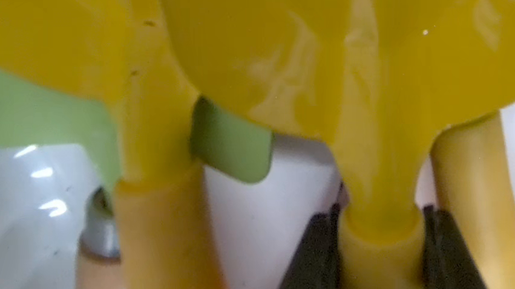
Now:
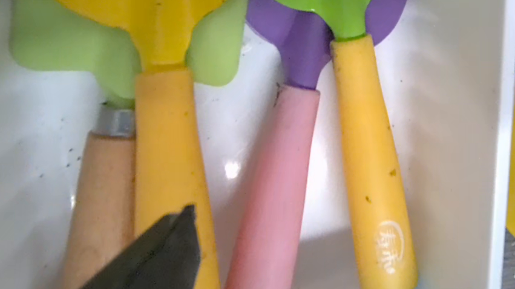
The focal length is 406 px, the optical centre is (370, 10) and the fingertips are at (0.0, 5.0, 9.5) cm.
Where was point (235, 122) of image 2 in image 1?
[285, 206]
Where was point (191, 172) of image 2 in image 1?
out of view
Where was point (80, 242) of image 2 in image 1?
out of view
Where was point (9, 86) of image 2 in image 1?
out of view
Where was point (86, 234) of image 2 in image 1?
out of view
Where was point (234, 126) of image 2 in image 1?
[283, 209]
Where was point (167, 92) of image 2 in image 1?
[150, 227]
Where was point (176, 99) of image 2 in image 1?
[166, 236]
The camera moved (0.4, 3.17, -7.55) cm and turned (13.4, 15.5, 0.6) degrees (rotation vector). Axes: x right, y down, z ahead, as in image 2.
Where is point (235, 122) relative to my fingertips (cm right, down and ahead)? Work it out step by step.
In image 1: (285, 206)
Lens distortion: small
Corrected for the turn = (285, 206) rotated by (-13.4, -15.5, -0.6) degrees = (136, 376)
Shift in y = 376 - 122 = 254 px
Pixels from centre = 376 - 10 = 366 px
Depth = (focal length * move down - pixels from centre * move ahead) / shift = (406 * 3.17 - 366 * (-7.55)) / 254 = (1287.02 - (-2763.3)) / 254 = 4050.32 / 254 = 15.9 cm
Right of the camera: about -5.3 cm
Down from the camera: about 4.1 cm
Offset = (right, down, depth) - fingertips = (-5.3, 4.1, 15.9) - (0.0, 5.0, 9.5) = (-5.3, -0.9, 6.4) cm
Is that point where the fingertips would close? no
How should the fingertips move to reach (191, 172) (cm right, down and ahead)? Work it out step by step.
In image 1: out of view, so can't triangulate
Depth by eye: about 12.9 cm
Right of the camera: about -5.7 cm
Down from the camera: about 4.8 cm
Offset = (right, down, depth) - fingertips = (-5.7, 4.8, 12.9) - (0.0, 5.0, 9.5) = (-5.7, -0.2, 3.4) cm
Is that point where the fingertips would close? no
